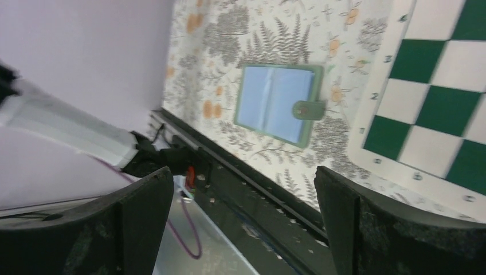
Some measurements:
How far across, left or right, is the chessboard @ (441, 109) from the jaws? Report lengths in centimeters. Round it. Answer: The off-center distance of the chessboard @ (441, 109) from the gripper centerline is 17 centimeters right.
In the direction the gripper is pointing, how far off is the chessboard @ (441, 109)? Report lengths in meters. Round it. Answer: In the gripper's forward direction, the gap from the tips to the chessboard @ (441, 109) measures 0.07 meters.
